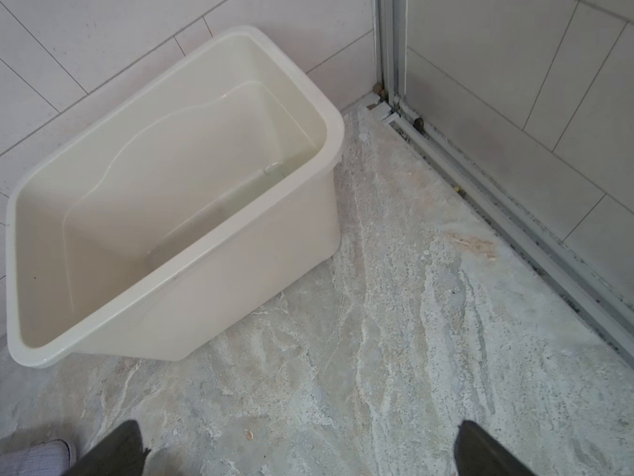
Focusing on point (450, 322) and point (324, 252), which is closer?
point (450, 322)

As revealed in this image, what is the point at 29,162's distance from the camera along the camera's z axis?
0.351 meters

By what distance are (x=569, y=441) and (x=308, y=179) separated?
30.0 centimetres

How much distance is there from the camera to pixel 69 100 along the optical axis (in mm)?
335

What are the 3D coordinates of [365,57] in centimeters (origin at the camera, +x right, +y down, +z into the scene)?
(6.9, -24.6, 48.5)

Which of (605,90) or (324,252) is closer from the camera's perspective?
(605,90)

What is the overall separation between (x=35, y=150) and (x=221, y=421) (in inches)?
14.23

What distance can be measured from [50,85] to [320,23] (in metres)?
0.317

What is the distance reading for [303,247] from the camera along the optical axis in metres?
0.332

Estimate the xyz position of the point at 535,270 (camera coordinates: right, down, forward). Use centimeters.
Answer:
(24.0, 3.5, 37.0)

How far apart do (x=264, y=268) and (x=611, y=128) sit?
30.9cm

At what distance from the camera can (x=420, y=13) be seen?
0.383 meters

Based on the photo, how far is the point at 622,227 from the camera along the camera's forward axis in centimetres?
31.0

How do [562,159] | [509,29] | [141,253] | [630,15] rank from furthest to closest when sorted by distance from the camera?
[141,253] → [562,159] → [509,29] → [630,15]

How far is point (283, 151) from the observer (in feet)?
1.554

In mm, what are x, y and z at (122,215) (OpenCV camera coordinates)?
(-286, -30, 447)

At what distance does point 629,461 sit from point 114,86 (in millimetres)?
588

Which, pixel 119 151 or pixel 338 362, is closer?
pixel 338 362

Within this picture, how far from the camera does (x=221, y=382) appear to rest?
1.213ft

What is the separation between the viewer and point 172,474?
33.5cm

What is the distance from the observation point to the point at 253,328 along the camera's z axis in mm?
392

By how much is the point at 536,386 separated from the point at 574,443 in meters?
0.045

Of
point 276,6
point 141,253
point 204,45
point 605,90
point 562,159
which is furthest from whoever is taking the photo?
point 141,253
